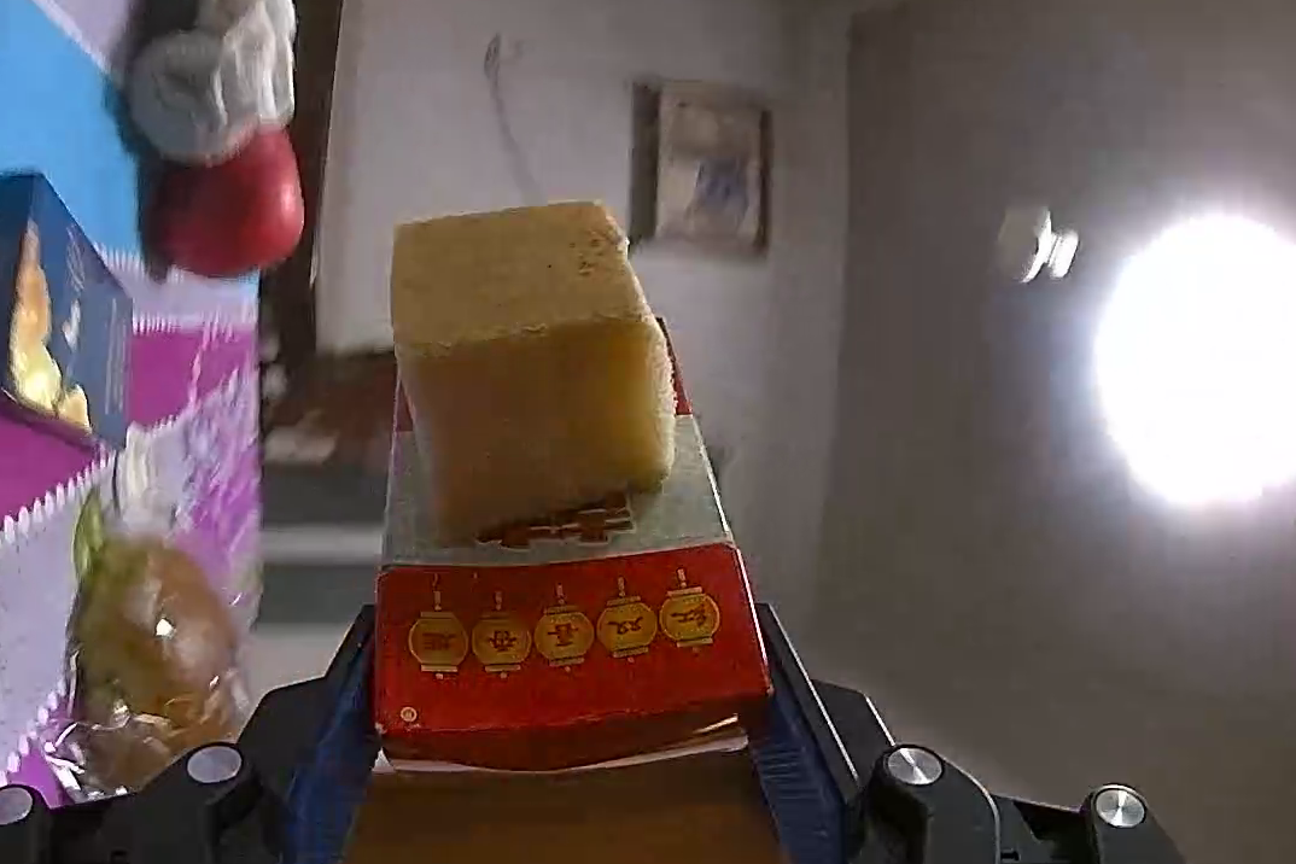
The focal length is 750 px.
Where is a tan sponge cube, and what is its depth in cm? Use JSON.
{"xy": [537, 378], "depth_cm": 10.0}
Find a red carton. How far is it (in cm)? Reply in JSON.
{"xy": [590, 634], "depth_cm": 10.0}
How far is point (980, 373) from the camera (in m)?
2.53
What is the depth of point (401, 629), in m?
0.10
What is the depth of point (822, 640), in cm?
351.4
